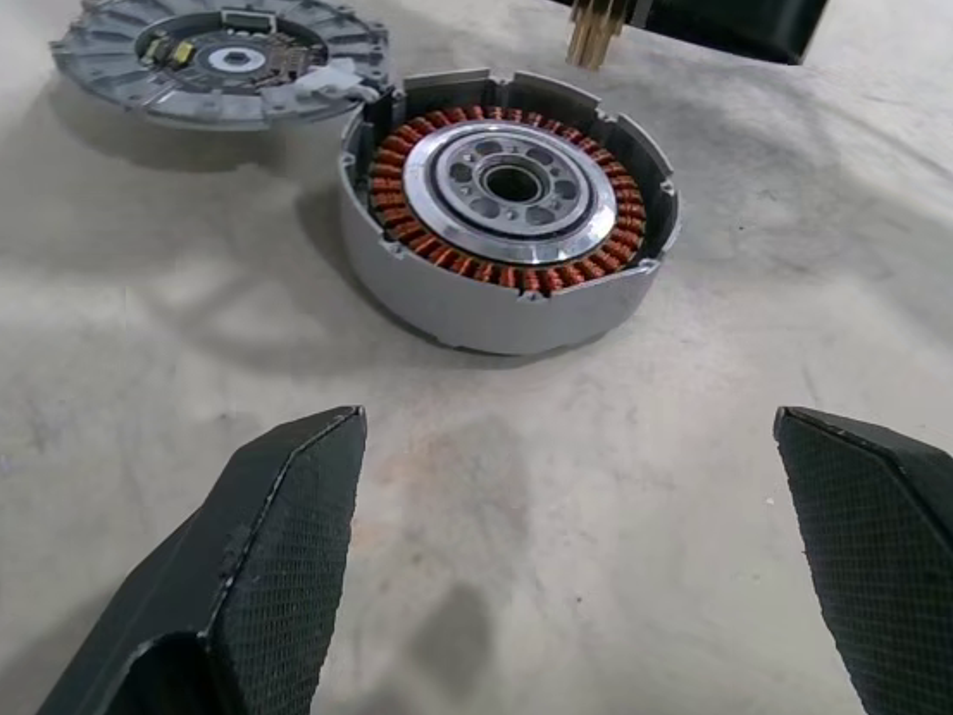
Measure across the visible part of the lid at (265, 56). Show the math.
Actual size ≈ 7.0 cm
Edge pixels: (54, 41), (387, 66)
Apparent size = √((387 − 54)² + (66 − 41)²) = 334 px
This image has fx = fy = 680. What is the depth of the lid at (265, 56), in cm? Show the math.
Depth = focal length × actual size / apparent size = 680 × 7.0 / 334 = 14.3 cm
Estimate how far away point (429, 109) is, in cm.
16.1
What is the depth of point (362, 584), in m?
0.11
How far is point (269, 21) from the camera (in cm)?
17.1
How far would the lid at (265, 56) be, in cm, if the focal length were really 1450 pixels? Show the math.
Depth = focal length × actual size / apparent size = 1450 × 7.0 / 334 = 30.4 cm
